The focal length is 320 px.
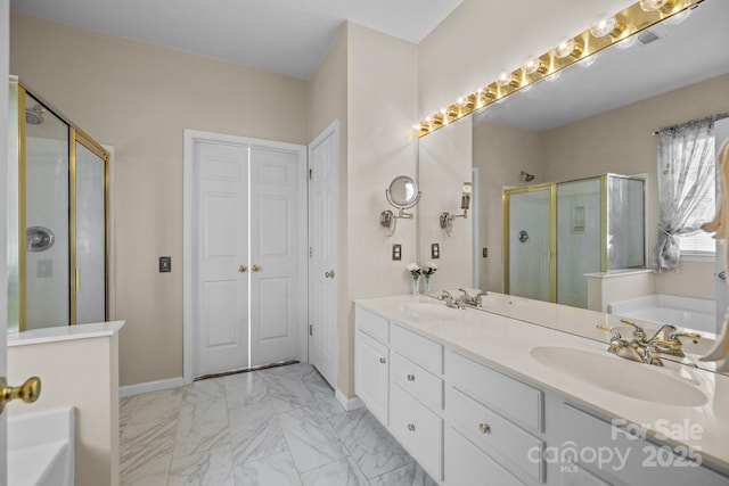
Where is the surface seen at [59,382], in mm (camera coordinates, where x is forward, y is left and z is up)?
(1151, 1112, -511)

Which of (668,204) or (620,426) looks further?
(668,204)

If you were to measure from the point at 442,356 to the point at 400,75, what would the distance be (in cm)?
209

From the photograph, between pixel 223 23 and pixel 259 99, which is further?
pixel 259 99

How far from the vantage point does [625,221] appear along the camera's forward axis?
125cm

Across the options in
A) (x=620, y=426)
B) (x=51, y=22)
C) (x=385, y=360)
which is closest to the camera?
(x=620, y=426)

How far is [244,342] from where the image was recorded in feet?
9.61

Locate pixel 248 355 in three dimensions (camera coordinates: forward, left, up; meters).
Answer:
(2.95, 1.08, -1.05)

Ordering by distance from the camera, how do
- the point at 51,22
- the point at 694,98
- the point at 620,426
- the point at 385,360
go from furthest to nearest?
1. the point at 51,22
2. the point at 385,360
3. the point at 694,98
4. the point at 620,426

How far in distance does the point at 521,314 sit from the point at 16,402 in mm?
2149

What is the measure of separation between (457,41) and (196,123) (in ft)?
7.11

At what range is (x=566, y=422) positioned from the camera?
0.91m

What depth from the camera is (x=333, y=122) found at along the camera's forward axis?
2.48 m

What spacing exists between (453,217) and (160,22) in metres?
2.56

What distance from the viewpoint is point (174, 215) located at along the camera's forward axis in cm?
261

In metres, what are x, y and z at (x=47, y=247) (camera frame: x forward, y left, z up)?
(1.60, 1.61, -0.02)

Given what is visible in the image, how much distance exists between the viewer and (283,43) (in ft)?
8.33

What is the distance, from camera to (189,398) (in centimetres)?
242

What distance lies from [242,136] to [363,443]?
262 cm

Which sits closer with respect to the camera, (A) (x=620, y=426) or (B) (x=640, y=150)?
(A) (x=620, y=426)

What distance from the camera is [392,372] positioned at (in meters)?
1.78

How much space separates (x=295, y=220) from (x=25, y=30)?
2314 millimetres

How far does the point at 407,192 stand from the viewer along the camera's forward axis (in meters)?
2.38
